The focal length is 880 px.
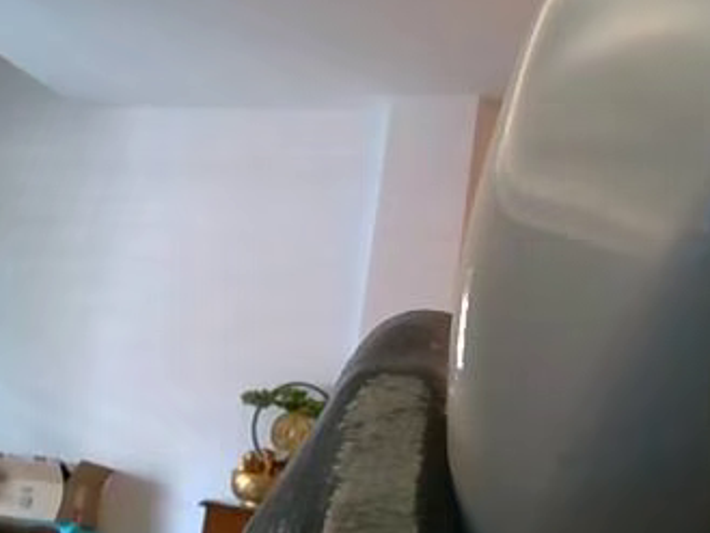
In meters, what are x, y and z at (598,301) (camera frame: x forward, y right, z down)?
(0.056, 0.016, 0.002)

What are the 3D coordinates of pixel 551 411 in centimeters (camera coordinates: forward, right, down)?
(5.7, 1.3, 1.0)

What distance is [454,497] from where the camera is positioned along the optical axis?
6.2cm

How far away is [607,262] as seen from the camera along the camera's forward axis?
0.187 feet

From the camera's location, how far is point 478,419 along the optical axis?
6.0cm

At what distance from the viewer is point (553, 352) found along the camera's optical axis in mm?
57

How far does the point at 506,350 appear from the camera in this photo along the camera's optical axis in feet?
0.193

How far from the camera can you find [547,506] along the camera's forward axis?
0.188 feet

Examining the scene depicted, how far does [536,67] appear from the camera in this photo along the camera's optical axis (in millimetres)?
66

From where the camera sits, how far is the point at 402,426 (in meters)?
0.065

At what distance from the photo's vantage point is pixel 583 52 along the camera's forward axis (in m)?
0.064
